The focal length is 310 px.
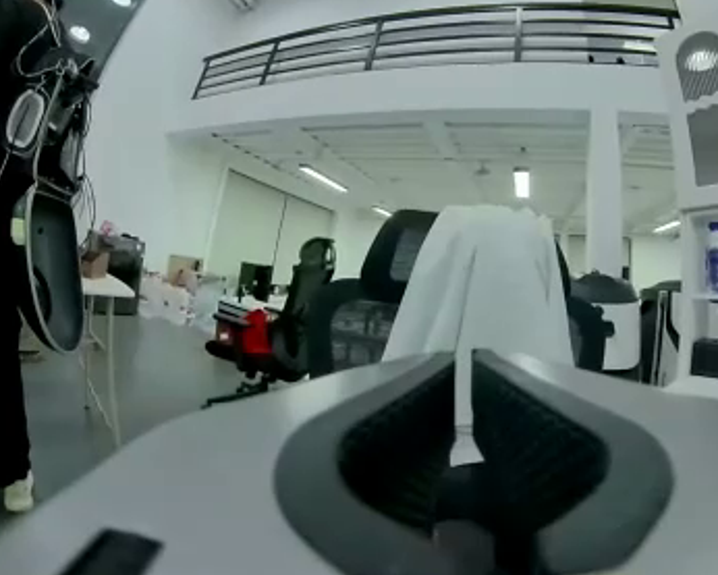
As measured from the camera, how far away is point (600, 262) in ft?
5.86

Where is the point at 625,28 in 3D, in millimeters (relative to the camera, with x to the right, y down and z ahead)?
(2449, -2462, 1586)

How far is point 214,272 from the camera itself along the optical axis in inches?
200.99

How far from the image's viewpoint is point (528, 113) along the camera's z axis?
2065 millimetres

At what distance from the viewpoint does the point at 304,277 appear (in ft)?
6.30

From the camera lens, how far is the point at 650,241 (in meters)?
3.74

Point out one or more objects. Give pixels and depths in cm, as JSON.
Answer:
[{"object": "white cloth", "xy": [472, 277], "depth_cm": 45.8}]

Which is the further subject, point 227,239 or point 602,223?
point 227,239

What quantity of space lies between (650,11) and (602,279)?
125.16 inches

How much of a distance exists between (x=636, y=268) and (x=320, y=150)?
18.065 feet

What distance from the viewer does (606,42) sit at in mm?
1707

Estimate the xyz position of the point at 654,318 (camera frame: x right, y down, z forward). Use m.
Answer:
(1.622, 0.291, 1.307)

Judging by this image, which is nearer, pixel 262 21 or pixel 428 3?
pixel 428 3

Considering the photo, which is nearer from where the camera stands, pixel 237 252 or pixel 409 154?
pixel 409 154

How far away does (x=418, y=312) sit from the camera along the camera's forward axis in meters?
0.48

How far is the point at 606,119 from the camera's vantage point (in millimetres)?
1661

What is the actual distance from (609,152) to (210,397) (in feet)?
11.19

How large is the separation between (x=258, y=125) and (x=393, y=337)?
12.443ft
